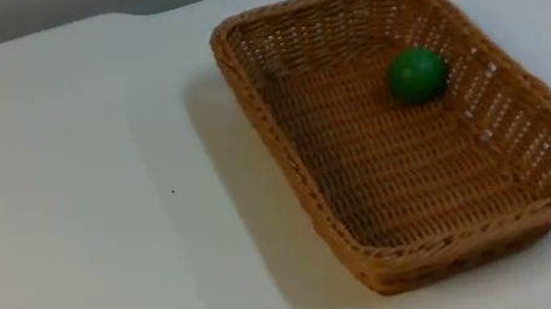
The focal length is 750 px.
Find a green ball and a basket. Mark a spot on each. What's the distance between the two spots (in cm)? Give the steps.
Green ball: at (419, 69), depth ≈ 60.0 cm
Basket: at (437, 188), depth ≈ 56.0 cm
Difference in the image plane ≈ 9.6 cm
Depth difference = 60.0 − 56.0 = 4.0 cm
Total distance = √(difference in the image plane² + depth difference²) = √(9.6² + 4.0²) = 10.4 cm
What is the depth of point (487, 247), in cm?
48.9
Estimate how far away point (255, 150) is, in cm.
62.1
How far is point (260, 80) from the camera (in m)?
0.651
